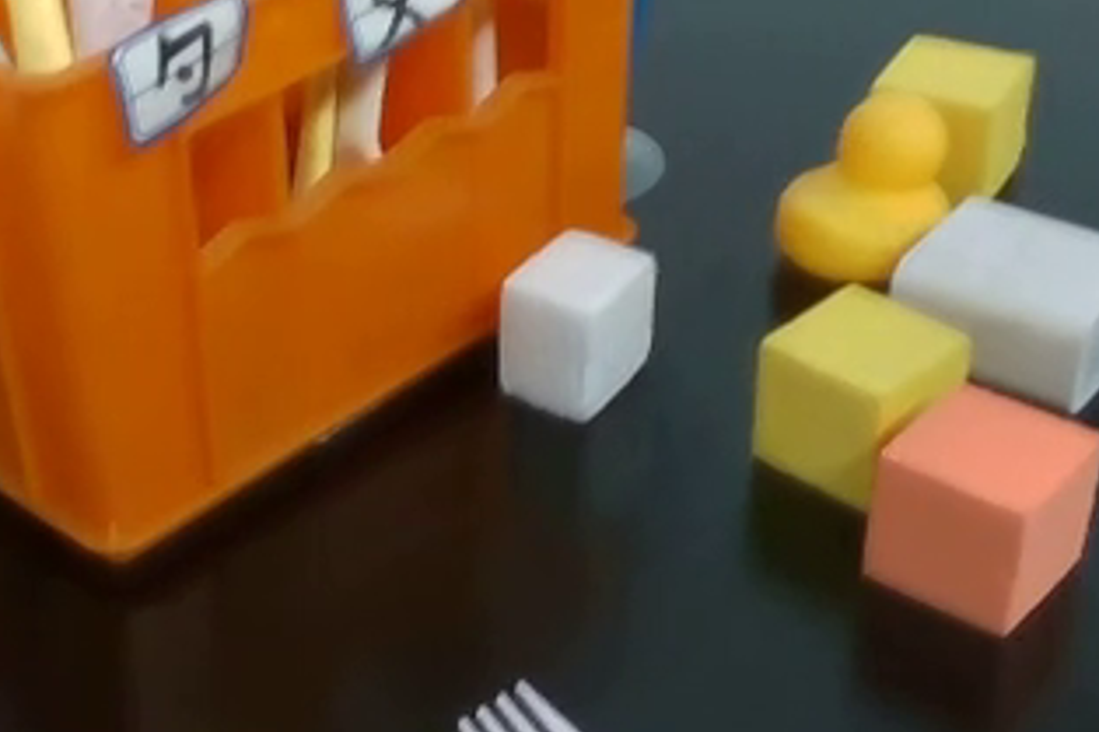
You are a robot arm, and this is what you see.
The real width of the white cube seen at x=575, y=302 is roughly 3.9 cm.
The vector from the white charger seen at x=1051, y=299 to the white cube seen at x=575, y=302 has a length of 11.7 cm.
